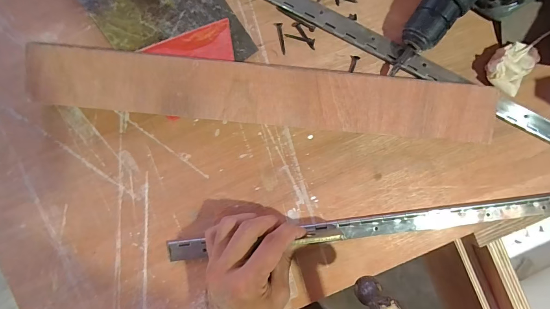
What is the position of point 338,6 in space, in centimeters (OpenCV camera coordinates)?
(7.1, -16.6, 32.8)

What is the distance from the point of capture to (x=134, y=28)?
1.032ft

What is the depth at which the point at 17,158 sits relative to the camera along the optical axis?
0.32 meters

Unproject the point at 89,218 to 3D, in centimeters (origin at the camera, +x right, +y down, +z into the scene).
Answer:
(-20.5, 7.1, 32.5)

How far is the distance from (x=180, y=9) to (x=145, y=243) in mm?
259

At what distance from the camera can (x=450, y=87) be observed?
1.003 ft

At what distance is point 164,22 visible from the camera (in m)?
0.32

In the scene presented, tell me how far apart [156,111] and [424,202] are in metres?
0.31

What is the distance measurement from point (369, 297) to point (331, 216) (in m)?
0.09

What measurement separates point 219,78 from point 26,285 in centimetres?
31.3

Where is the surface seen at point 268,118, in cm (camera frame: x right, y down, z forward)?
(-0.6, -3.8, 30.8)

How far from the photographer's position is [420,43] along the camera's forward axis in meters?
0.30

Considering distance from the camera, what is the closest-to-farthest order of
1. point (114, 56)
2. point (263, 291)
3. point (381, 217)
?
point (263, 291), point (114, 56), point (381, 217)

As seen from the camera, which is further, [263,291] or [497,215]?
[497,215]

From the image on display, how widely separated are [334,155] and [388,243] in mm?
118

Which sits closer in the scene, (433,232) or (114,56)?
(114,56)

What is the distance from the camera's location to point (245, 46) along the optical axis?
322mm

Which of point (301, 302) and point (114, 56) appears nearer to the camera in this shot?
point (114, 56)

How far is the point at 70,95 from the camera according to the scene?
301 millimetres

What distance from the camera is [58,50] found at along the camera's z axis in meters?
0.29

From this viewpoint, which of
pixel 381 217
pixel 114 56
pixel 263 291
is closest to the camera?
pixel 263 291

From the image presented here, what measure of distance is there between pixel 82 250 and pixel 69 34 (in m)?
0.24

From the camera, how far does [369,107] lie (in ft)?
1.01
